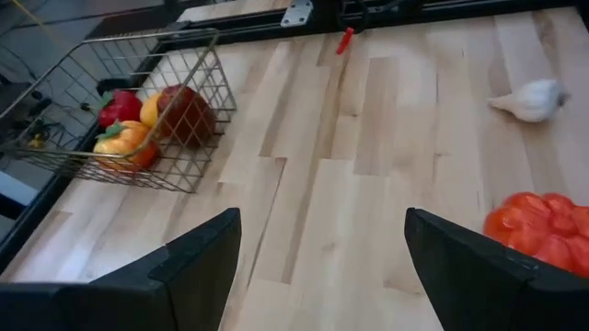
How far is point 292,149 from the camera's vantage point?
15.61 inches

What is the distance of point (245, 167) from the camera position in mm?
399

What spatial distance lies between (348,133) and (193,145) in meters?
0.225

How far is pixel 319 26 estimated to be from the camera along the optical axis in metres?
0.532

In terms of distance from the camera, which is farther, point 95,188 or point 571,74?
point 95,188

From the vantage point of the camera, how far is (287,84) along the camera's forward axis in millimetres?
479

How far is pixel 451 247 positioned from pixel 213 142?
0.406 m

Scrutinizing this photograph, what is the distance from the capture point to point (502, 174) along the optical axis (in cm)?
30.4

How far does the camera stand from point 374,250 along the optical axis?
293mm

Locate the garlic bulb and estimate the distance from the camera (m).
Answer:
[528,99], 0.321 m

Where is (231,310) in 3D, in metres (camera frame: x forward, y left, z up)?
(0.295, 0.065, -0.141)

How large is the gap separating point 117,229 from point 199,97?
20.9cm

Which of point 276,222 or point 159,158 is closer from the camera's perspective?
point 276,222

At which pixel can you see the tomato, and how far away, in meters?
(543, 229), 0.214 meters

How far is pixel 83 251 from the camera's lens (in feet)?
1.272

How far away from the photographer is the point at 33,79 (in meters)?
2.667

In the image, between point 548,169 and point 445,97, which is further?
point 445,97

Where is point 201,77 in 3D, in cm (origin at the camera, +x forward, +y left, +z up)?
(55.1, 17.8, 16.8)

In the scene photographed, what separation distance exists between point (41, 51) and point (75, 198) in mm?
4026
